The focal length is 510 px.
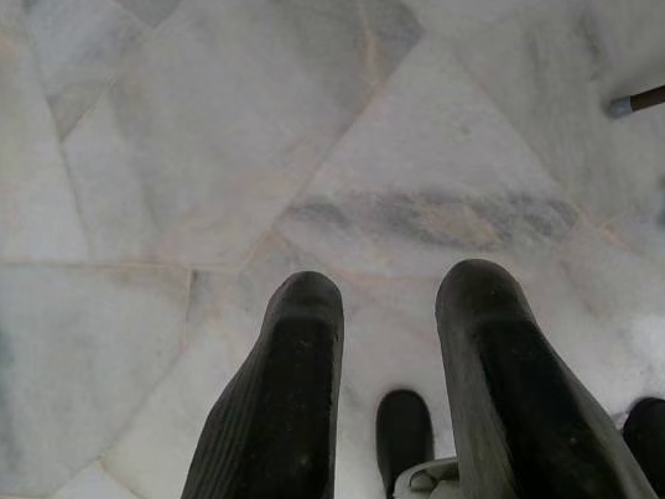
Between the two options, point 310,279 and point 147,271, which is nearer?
point 310,279

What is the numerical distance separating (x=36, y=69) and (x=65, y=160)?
14.8 cm

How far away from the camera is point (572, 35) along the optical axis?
66.2 centimetres

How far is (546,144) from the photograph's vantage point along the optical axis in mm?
639

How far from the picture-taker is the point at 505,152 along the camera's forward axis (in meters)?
0.64

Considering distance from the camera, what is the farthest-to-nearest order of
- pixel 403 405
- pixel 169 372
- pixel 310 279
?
1. pixel 169 372
2. pixel 403 405
3. pixel 310 279

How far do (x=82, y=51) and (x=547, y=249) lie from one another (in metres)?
0.70

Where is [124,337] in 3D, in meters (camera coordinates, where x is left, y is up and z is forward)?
(0.269, -0.115, 0.658)

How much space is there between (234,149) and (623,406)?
0.59m

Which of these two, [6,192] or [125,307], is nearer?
[125,307]

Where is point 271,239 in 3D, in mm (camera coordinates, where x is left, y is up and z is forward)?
(78, 12, 656)

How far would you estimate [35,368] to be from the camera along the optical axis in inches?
26.24

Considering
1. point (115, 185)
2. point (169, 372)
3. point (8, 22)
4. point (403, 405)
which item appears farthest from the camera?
point (8, 22)

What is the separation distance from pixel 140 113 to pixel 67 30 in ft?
0.58

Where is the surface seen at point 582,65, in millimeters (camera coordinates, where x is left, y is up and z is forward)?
(-332, 245, 653)

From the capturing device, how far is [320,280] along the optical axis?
104 mm

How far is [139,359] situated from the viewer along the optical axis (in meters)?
0.65

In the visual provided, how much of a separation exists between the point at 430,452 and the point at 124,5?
2.427 feet

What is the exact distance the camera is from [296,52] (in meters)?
0.70

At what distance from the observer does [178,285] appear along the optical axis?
66.1 centimetres

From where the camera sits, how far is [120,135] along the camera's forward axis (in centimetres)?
70.7

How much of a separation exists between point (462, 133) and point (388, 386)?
13.39 inches

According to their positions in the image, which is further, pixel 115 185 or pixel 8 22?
pixel 8 22
